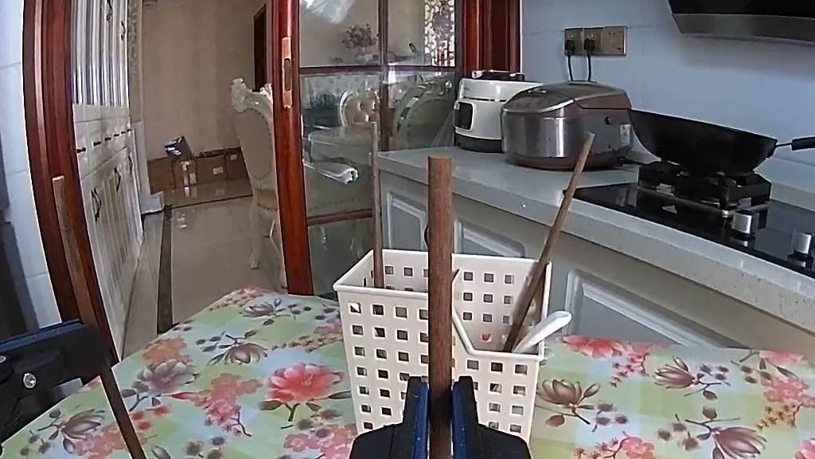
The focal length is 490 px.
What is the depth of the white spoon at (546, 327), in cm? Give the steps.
True size ≈ 4.9 cm
Opposite edges: (513, 350), (569, 312)
Apparent size = √((569 - 513)² + (350 - 312)²) = 68 px
Distance = focal length · true size / apparent size = 490 · 4.9 / 68 = 35.3 cm
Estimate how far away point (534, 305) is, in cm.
38.6
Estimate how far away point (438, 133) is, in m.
1.798
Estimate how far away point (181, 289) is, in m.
2.569
